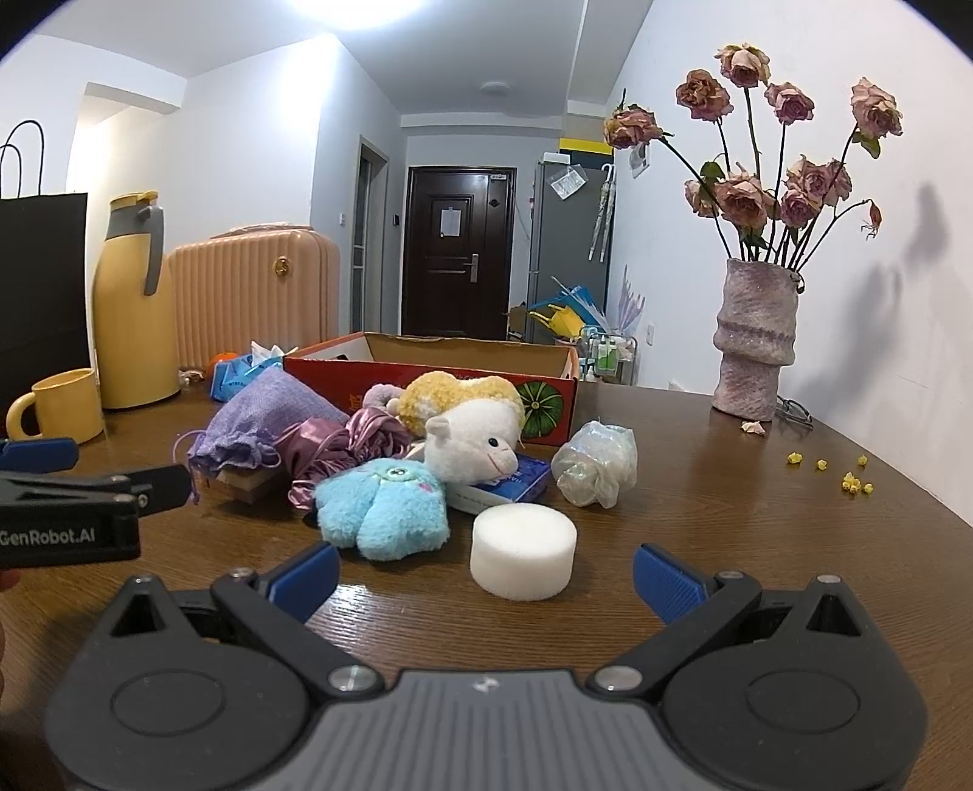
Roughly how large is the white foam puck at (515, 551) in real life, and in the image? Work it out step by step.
Real size ≈ 5.6 cm
Edge pixels: (470, 548), (574, 556)
Size in pixels = sqrt((574 - 470)^2 + (556 - 548)^2) = 104 px
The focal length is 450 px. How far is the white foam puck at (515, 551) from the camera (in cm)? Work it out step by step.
Distance = focal length * real size / size in pixels = 450 * 5.6 / 104 = 24.2 cm
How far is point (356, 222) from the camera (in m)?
3.434
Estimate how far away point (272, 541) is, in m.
0.266
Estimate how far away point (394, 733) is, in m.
0.045
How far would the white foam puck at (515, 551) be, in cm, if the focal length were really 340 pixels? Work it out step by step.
Distance = focal length * real size / size in pixels = 340 * 5.6 / 104 = 18.3 cm
